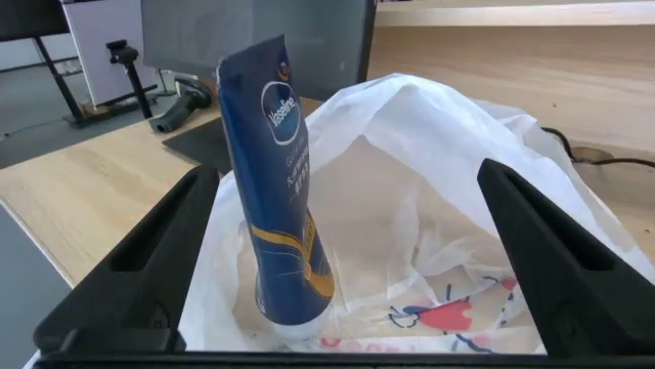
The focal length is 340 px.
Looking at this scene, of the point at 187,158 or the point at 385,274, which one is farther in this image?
the point at 187,158

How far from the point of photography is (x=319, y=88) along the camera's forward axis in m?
0.33

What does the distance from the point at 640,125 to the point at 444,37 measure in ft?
0.84

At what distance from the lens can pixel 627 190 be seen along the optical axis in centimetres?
34.2

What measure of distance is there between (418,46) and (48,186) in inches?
22.72

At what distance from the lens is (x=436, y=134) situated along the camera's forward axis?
0.668 feet

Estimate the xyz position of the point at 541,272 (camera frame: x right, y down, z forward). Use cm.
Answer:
(5.4, 2.2, 8.4)

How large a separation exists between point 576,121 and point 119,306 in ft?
1.72

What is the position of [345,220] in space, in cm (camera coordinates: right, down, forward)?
(1.7, 3.3, 30.6)

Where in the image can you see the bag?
[440,185]

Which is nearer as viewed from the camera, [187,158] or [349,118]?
[349,118]

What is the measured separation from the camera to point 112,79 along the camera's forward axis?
0.94m

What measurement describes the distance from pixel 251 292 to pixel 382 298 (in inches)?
4.17

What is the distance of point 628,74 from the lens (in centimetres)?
37.6

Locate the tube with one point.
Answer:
(278, 195)

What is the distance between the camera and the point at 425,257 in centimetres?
28.6

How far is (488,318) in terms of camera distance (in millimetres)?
235

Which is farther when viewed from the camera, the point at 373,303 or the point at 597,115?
the point at 597,115

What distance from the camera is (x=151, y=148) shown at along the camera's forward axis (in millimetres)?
561
